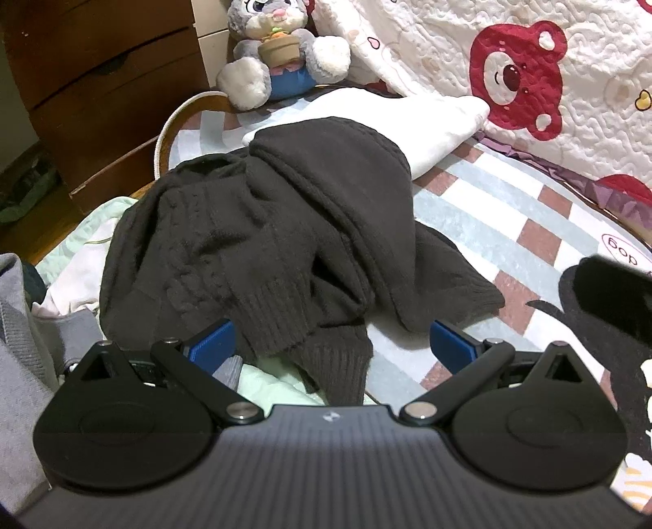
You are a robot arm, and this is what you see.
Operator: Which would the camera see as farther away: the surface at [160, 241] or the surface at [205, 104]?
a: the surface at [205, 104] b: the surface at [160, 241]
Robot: a
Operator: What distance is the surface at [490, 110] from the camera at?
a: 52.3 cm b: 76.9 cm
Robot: a
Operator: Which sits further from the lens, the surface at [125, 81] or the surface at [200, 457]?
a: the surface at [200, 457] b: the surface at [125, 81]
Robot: b
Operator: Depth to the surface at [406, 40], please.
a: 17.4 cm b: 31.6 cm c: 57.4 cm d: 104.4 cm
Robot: c
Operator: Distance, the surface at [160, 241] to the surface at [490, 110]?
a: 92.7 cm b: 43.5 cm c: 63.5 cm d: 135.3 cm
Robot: c
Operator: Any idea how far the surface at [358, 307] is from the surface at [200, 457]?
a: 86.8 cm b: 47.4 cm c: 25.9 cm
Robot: c
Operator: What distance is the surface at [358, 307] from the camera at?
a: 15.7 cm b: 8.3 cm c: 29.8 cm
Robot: c
